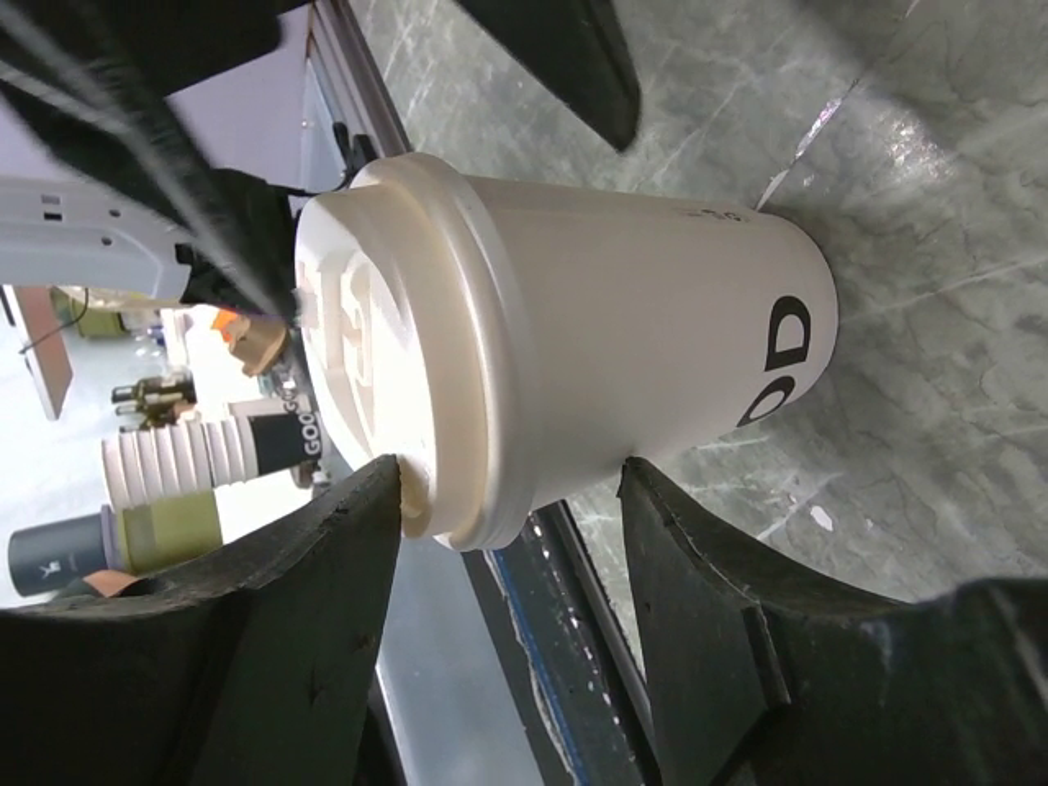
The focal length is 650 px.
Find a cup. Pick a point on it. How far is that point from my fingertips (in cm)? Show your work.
Where the fingertips would meet: pixel (513, 469), depth ≈ 14.9 cm
Cup: pixel (514, 336), depth ≈ 11.5 cm
Forward = object depth − fingertip depth = 11.5 − 14.9 = -3.4 cm
Right of the fingertips ≈ 0.2 cm
Down from the fingertips ≈ -2.8 cm
Distance = √(forward² + right² + down²) = √((-3.4)² + 0.2² + (-2.8)²) = 4.4 cm
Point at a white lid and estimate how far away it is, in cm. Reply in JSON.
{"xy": [416, 361], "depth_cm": 11.5}
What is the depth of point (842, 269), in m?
0.173
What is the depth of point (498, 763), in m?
0.453
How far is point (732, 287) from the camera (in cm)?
14.9
